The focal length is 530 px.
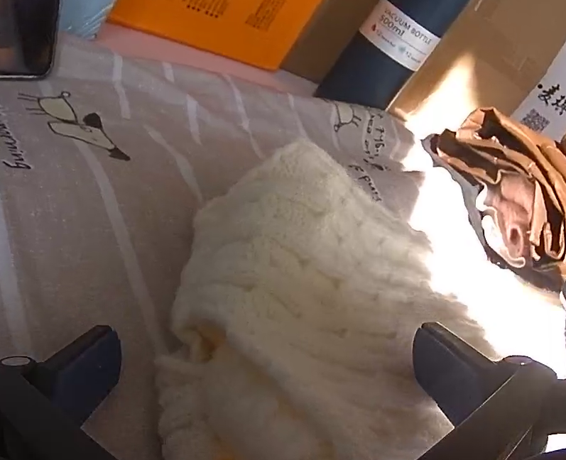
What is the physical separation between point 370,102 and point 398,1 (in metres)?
0.096

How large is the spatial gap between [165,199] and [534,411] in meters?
0.166

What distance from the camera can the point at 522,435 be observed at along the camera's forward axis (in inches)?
2.83

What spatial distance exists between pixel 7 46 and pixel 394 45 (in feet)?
1.038

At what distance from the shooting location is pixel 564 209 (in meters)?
0.339

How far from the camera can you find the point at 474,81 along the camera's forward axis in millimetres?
618

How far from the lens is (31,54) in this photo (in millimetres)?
233

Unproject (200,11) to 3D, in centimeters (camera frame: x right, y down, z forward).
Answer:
(-6.4, -17.0, 38.6)

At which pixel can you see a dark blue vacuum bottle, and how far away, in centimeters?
[409, 13], 41.1 centimeters

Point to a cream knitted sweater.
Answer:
[308, 267]

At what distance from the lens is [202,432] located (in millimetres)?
127

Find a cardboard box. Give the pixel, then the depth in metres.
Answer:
(501, 27), 0.566 metres

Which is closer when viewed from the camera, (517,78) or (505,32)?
(505,32)

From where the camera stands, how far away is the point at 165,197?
0.697ft

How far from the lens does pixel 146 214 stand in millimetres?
197

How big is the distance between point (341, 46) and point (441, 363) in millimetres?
411

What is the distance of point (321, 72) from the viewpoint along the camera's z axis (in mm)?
490

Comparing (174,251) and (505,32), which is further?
(505,32)

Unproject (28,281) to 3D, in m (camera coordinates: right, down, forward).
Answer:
(-0.075, 0.016, 0.145)
